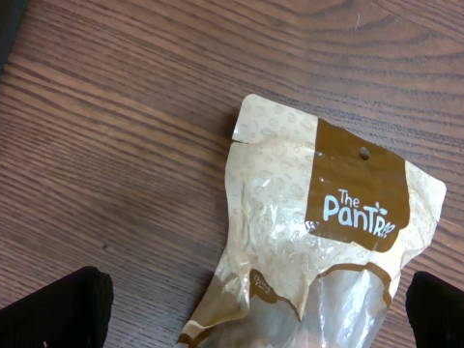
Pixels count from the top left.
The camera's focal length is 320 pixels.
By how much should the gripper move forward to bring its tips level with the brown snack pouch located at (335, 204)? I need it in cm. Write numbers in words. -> Seven centimetres
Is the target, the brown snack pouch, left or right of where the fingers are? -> Right
